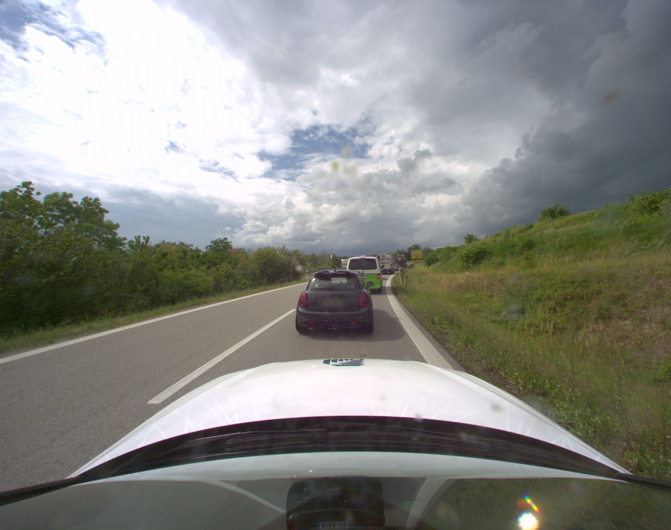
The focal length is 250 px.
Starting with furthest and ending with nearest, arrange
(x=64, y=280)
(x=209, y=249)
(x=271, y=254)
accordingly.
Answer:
(x=209, y=249), (x=271, y=254), (x=64, y=280)

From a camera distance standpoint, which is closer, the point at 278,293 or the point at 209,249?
the point at 278,293

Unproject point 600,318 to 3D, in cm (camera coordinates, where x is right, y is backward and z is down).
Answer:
(614, -593, 129)

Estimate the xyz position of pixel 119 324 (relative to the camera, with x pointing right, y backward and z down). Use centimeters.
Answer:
(-608, -690, 164)

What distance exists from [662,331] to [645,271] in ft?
8.14

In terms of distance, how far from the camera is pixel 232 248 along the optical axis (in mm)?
72988

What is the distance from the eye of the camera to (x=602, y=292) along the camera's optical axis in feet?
20.8

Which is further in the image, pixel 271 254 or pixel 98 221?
pixel 271 254

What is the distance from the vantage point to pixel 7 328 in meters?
8.38

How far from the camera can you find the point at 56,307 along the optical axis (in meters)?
9.62

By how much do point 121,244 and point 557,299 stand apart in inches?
989

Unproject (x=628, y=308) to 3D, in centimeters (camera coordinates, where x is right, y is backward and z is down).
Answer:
(641, -558, 100)

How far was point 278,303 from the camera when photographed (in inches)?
401

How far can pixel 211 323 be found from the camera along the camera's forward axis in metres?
6.74

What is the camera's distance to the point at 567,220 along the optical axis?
81.2 ft

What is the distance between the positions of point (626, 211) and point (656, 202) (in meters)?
3.99

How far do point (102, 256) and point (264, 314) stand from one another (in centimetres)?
939

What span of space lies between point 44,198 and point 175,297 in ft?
36.3

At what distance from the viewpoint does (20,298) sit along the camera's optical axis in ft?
27.8

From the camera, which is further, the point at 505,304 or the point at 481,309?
the point at 481,309

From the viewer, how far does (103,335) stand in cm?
581

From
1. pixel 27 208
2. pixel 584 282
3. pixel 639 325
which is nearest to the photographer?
pixel 639 325

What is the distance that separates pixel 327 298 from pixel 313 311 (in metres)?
0.41
